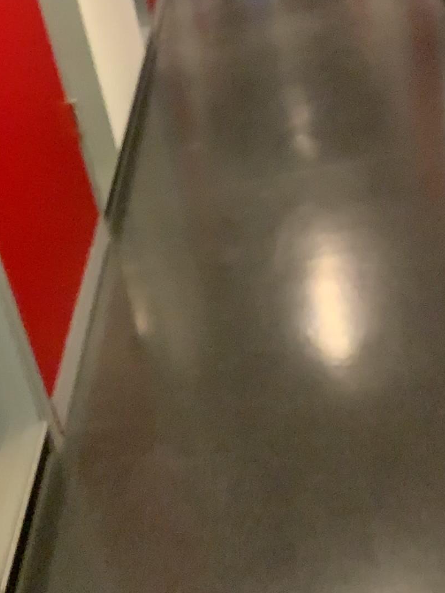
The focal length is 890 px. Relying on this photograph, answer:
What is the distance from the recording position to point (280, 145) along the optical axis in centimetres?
330

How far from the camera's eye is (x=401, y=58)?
3.81 meters

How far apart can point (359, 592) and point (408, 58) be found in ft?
8.93

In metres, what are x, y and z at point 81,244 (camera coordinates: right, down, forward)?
(-0.39, -0.14, 2.48)

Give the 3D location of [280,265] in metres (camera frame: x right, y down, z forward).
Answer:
(0.17, -0.09, 2.57)

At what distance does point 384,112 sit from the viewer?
11.1 feet

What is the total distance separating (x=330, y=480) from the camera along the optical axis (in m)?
1.84

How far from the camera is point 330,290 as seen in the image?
95.2 inches

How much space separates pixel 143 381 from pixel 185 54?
8.55 ft

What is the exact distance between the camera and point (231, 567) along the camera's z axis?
1693 mm

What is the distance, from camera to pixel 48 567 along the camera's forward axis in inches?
69.8

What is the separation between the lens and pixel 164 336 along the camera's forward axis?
239 cm

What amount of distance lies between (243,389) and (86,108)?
1.28 meters

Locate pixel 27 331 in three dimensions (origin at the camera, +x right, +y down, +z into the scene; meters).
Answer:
(-0.45, 0.08, 2.08)

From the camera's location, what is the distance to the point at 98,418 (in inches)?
84.4
